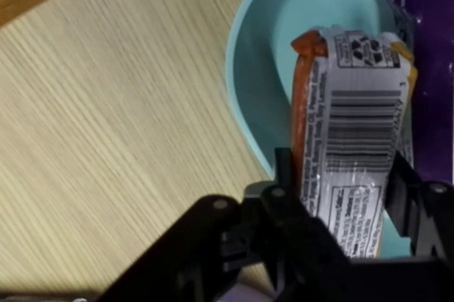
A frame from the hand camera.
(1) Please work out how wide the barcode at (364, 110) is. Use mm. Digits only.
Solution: 24
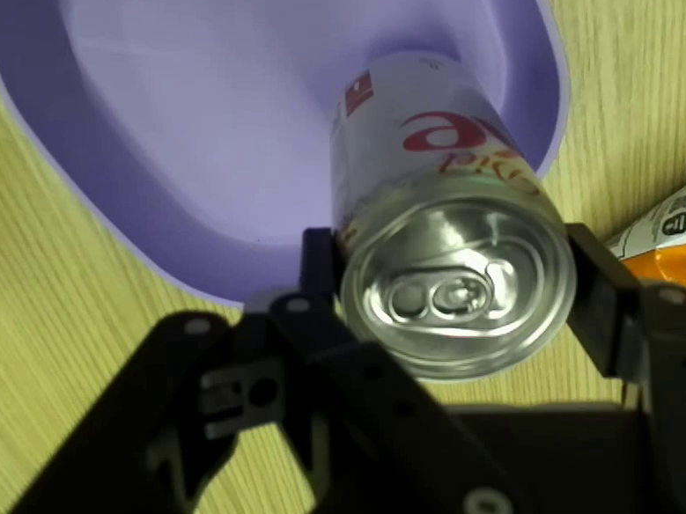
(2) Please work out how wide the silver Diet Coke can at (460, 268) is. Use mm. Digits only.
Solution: 52
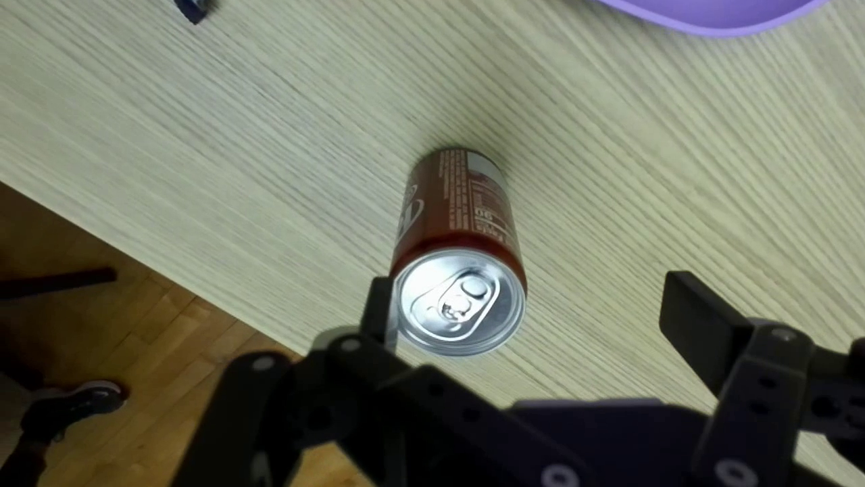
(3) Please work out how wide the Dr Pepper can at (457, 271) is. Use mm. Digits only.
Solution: 50
